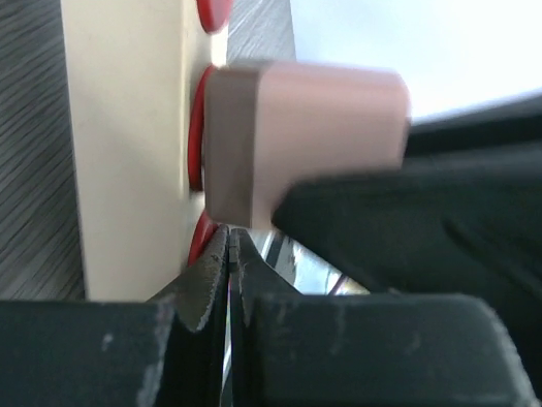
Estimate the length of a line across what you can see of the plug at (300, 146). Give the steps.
Physical span ≈ 4.5 cm
Edges: (203, 146), (404, 146)
Apparent span = 404 - 203 = 201 px
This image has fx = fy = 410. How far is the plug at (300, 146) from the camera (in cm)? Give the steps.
Distance from the camera = focal length × physical span / apparent span = 410 × 4.5 / 201 = 9.2 cm
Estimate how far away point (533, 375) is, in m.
0.085
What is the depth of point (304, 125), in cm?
8.7
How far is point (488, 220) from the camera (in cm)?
7.8
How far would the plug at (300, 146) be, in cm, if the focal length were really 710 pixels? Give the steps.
Distance from the camera = focal length × physical span / apparent span = 710 × 4.5 / 201 = 15.9 cm
